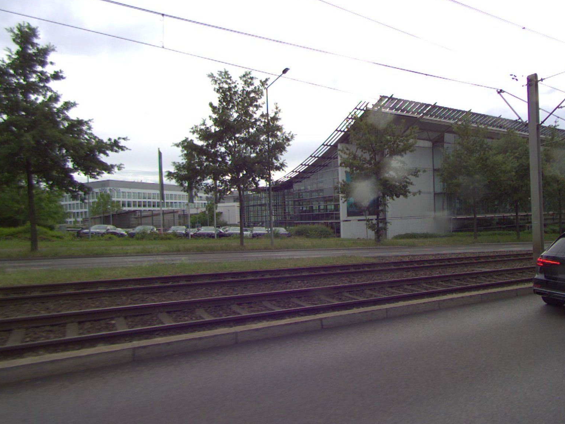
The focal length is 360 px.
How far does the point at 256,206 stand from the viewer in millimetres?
76119

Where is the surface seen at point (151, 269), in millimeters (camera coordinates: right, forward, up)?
(-3854, 10813, -1620)

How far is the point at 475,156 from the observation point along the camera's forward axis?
3578 cm

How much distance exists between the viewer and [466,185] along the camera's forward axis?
36.5 metres

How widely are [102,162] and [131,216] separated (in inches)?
2344

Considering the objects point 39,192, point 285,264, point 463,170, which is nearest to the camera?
point 285,264

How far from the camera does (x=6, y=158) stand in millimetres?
17786

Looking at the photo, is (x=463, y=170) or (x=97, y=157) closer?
(x=97, y=157)

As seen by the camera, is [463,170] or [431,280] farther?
[463,170]

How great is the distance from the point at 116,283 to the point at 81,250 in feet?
44.0

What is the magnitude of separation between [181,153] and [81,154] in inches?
217

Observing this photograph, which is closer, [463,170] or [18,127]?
[18,127]

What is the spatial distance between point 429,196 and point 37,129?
171ft

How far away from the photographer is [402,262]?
46.1 ft

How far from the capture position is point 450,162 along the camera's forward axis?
36734mm

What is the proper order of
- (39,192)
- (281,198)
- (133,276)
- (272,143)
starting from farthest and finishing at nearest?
(281,198) → (39,192) → (272,143) → (133,276)

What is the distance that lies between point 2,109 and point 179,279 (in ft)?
53.8

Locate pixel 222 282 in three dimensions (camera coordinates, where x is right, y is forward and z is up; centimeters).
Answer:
(-148, 907, -168)

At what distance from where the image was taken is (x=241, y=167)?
22.9 m

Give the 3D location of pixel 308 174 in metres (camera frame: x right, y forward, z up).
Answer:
(4.36, 59.92, 5.87)

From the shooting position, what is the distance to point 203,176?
25032 millimetres

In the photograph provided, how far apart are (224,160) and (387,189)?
44.8ft

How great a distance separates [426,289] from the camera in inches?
297
